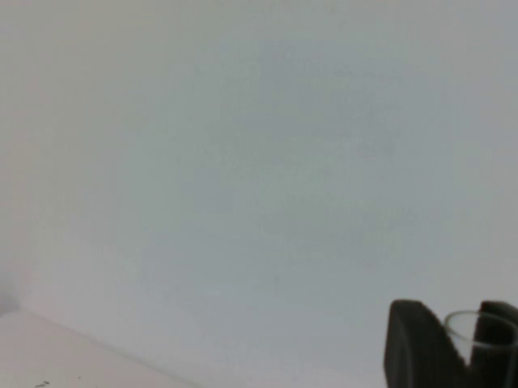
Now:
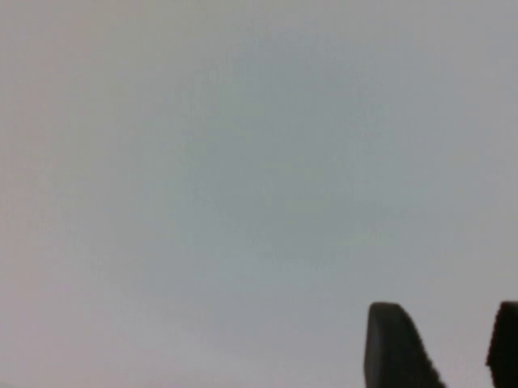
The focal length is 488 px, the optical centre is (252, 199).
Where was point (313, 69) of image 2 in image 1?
[386, 55]
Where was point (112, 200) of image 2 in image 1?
[175, 177]
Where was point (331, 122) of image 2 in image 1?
[400, 110]
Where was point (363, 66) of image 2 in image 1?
[438, 55]
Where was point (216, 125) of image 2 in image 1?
[282, 108]
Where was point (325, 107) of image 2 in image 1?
[395, 95]
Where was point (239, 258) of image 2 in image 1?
[292, 243]
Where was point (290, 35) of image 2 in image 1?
[365, 21]
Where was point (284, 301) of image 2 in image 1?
[334, 290]
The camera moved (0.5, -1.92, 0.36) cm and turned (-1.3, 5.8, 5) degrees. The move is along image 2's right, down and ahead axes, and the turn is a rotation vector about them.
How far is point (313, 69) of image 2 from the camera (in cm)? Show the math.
Same point in image 1: (386, 55)
Lens distortion: small
Without the rotation = (386, 55) rotated by (1.3, -5.8, -5) degrees = (322, 37)
Shift in y = 37 − 69 = -32 px
Pixels from centre = 37 − 199 = -162 px
Depth = (focal length × move down − pixels from centre × move ahead) ÷ shift = (488 × (-1.92) − (-162) × 0.36) ÷ (-32) = (-936.96 − (-58.32)) ÷ (-32) = -878.64 ÷ (-32) = 27.5 cm
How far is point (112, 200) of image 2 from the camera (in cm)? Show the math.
Same point in image 1: (175, 177)
Lens distortion: small
Without the rotation = (175, 177) rotated by (1.3, -5.8, -5) degrees = (121, 174)
Shift in y = 174 − 200 = -26 px
Pixels from centre = 174 − 199 = -25 px
Depth = (focal length × move down − pixels from centre × move ahead) ÷ shift = (488 × (-1.92) − (-25) × 0.36) ÷ (-26) = (-936.96 − (-9)) ÷ (-26) = -927.96 ÷ (-26) = 35.7 cm
